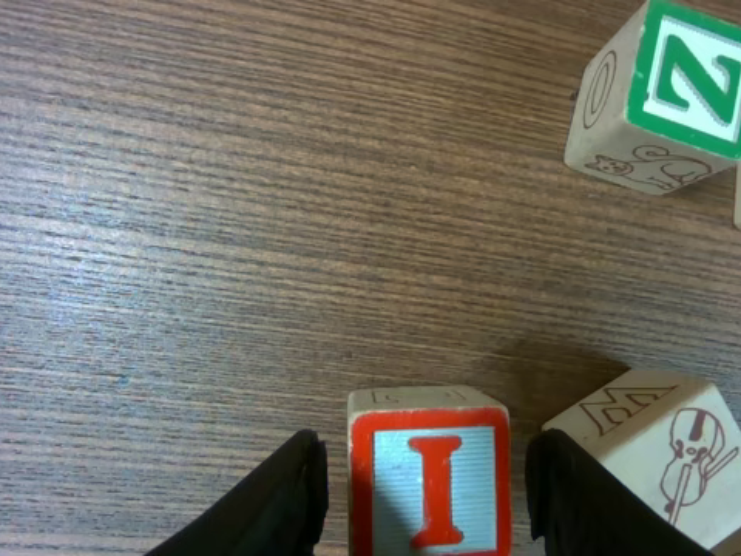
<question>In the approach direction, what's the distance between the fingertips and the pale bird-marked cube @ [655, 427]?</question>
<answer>0.7 centimetres</answer>
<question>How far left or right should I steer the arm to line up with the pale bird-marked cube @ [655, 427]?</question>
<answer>right: 4.5 centimetres</answer>
